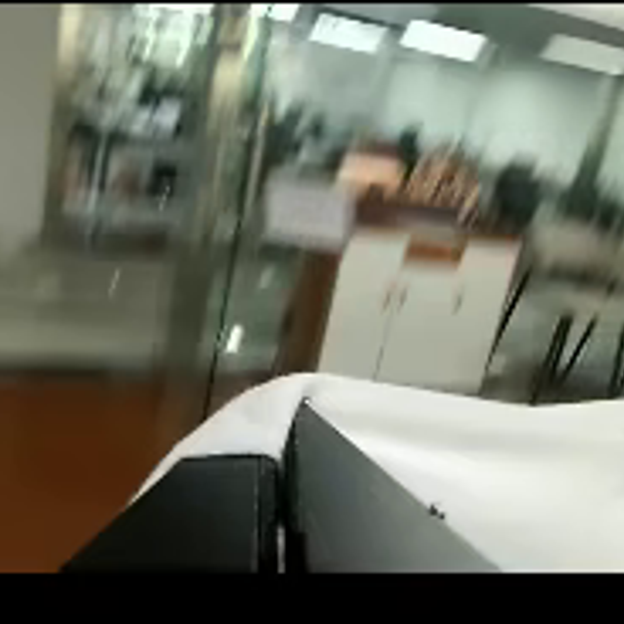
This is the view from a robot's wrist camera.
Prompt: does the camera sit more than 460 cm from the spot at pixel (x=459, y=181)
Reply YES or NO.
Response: NO

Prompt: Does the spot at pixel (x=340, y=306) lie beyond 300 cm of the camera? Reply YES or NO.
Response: NO

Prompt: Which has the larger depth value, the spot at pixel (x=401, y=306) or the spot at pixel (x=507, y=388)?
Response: the spot at pixel (x=507, y=388)

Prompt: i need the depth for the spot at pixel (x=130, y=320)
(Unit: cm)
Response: about 190 cm

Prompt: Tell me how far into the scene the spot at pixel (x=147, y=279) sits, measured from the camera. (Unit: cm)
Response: about 187 cm

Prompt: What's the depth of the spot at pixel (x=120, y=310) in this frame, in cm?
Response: about 189 cm

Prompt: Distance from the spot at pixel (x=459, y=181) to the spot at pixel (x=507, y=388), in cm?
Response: about 56 cm

